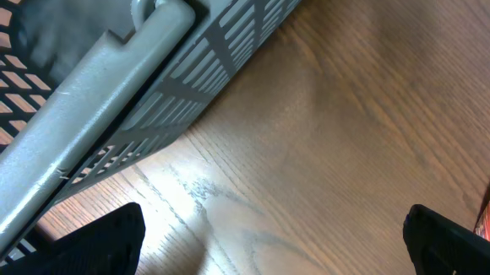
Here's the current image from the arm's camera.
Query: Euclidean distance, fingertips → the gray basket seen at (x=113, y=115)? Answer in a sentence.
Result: I estimate 7.1 centimeters.
